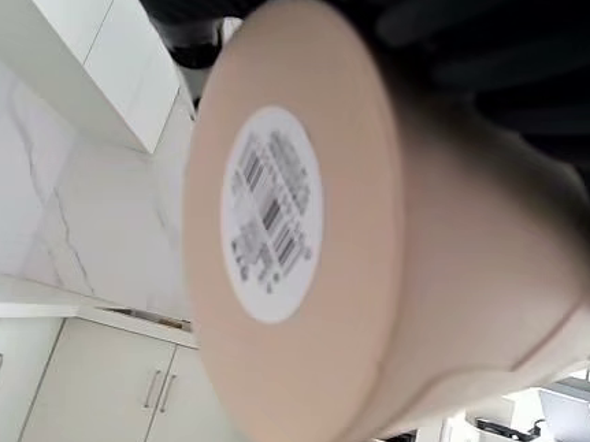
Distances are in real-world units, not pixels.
the point at [188, 285] distance from the point at [6, 348] ... 1.588 metres
the point at [468, 299] to the point at [414, 418] straight line ... 0.023 metres
distance camera to the point at [531, 299] ... 0.071 metres
